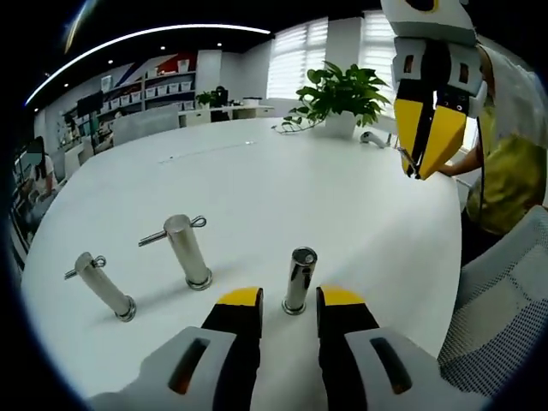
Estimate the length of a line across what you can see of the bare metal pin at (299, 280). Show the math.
True size ≈ 1.3 cm
Endpoints: (288, 278), (310, 283)
Size in pixels = sqrt((310 - 288)^2 + (283 - 278)^2) = 23 px
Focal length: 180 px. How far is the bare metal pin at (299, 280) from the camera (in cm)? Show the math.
Depth = focal length * true size / size in pixels = 180 * 1.3 / 23 = 10.2 cm
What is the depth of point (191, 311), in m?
0.110
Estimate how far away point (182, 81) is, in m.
3.258
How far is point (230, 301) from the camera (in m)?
0.082
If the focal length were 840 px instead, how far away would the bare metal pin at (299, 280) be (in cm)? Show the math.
Depth = focal length * true size / size in pixels = 840 * 1.3 / 23 = 47.5 cm
